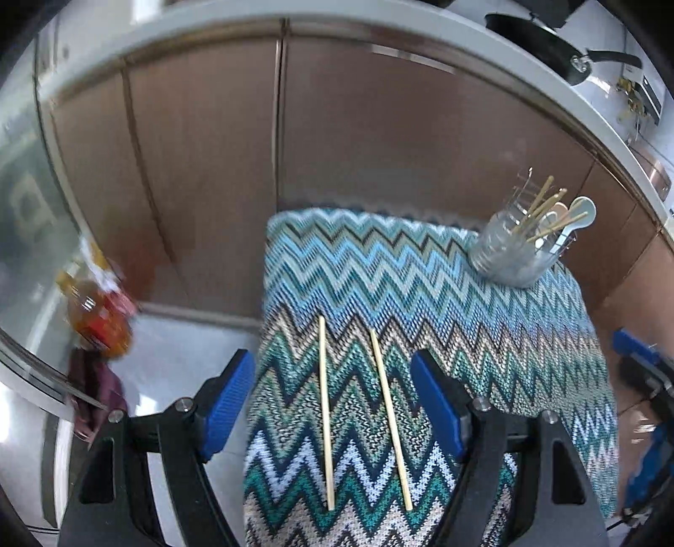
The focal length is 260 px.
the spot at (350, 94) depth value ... 26.8 cm
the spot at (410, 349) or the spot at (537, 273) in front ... The spot at (410, 349)
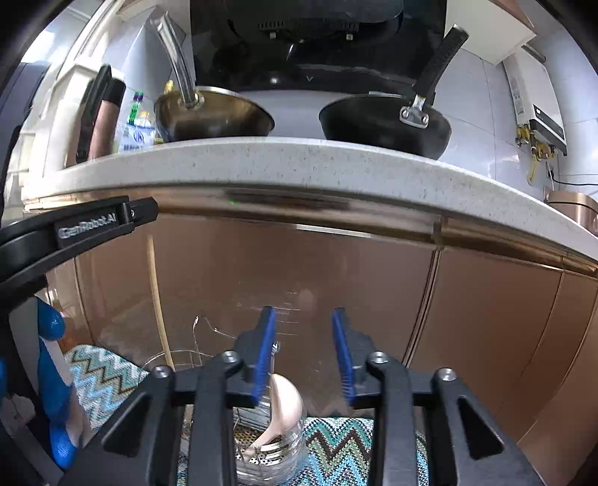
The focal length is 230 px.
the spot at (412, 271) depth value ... 21.9 cm
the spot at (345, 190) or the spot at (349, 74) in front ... The spot at (345, 190)
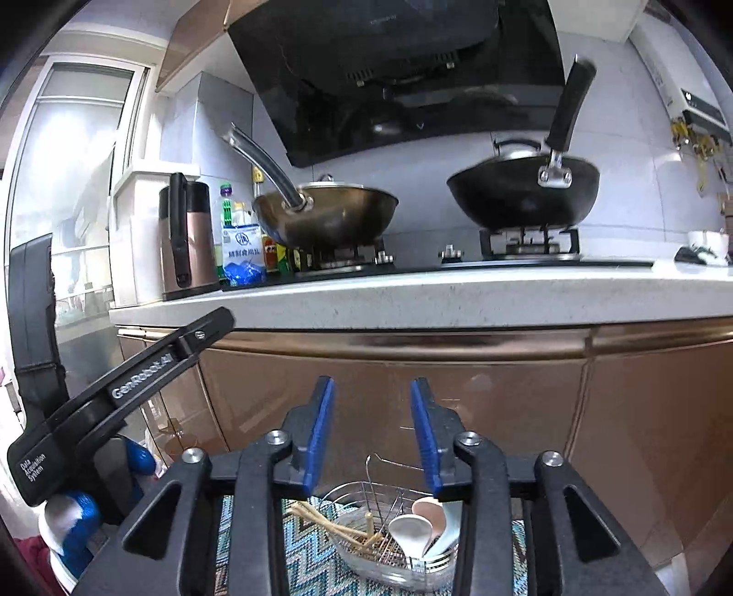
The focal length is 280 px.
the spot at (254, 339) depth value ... 35.6 cm
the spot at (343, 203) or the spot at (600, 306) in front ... The spot at (600, 306)
